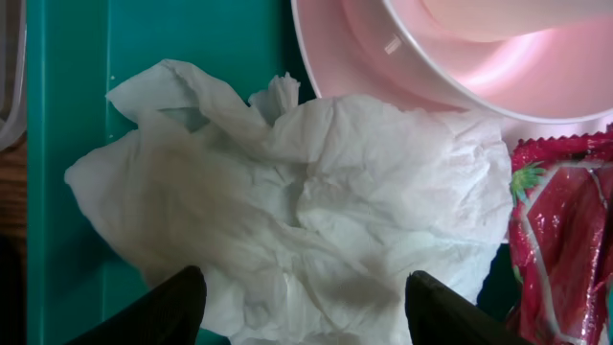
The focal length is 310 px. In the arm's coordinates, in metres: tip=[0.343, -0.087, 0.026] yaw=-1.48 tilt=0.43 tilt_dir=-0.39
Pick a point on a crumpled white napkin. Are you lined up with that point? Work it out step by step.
Crumpled white napkin: at (298, 207)
Spot straight below the gripper: (300, 276)
Offset right in the picture: about -0.002 m
Offset up in the picture: about 0.022 m
Picture right, in the arm's axes = (cos(yaw), sin(yaw)) = (cos(-1.48), sin(-1.48)) = (0.091, -0.996)
Picture up, in the arm's axes = (-sin(yaw), cos(yaw)) = (0.996, 0.091)
Move = offset right * picture right + offset up * picture up = -0.002 * (0.091, -0.996) + 0.022 * (0.996, 0.091) = (0.022, 0.004) m
Goal = tip + move = (0.343, -0.087) + (0.022, 0.004) = (0.365, -0.083) m
Length of the move = sqrt(0.022^2 + 0.004^2) = 0.022 m
Lined up (within 0.02 m)? 0.022 >= 0.02, so no
